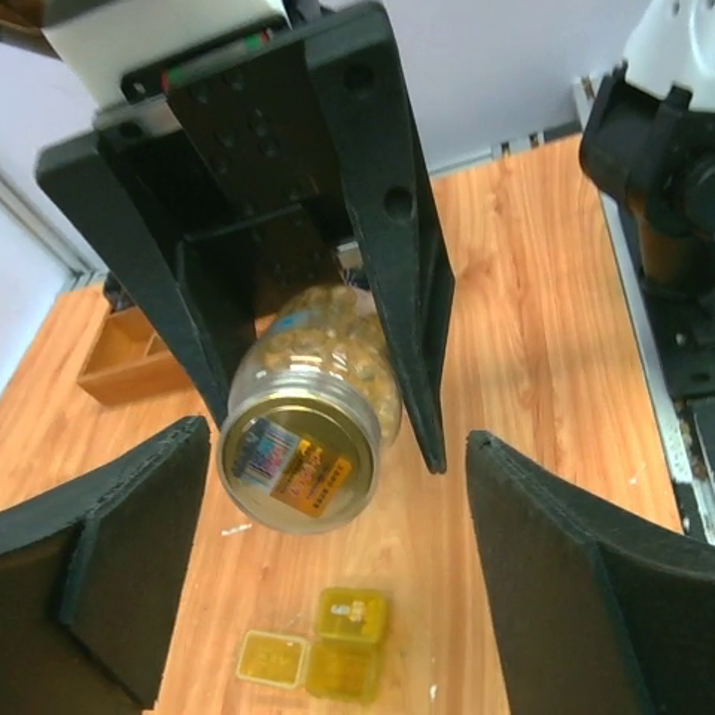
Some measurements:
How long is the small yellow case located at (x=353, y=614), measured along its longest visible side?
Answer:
4.2 cm
